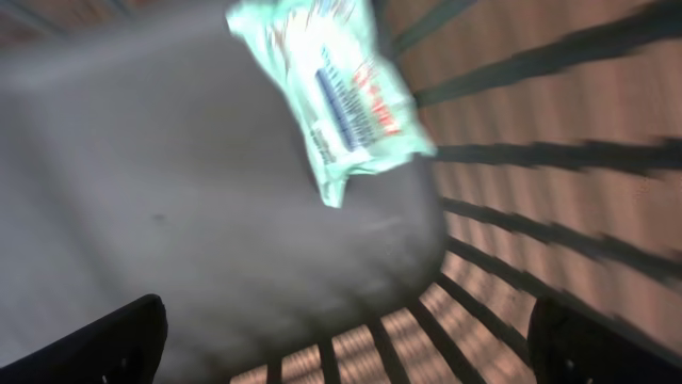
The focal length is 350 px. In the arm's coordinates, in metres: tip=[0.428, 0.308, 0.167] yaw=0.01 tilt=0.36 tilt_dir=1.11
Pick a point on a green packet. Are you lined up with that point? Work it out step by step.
Green packet: pixel (309, 37)
Where the gripper would land: (305, 214)
Offset right in the picture ≈ 0.001 m
Offset up in the picture ≈ 0.106 m
Picture right, in the arm's axes = (cos(yaw), sin(yaw)) = (cos(0.01), sin(0.01)) = (1.000, 0.010)
Picture up, in the arm's axes = (-sin(yaw), cos(yaw)) = (-0.010, 1.000)
Move = offset right × picture right + offset up × picture up = 0.001 × (1.000, 0.010) + 0.106 × (-0.010, 1.000) = (0.000, 0.106) m
Goal = tip + move = (0.428, 0.308) + (0.000, 0.106) = (0.428, 0.414) m
Length of the move = √(0.000² + 0.106²) = 0.106 m
Lined up (within 0.02 m)? 0.106 ≥ 0.02, so no
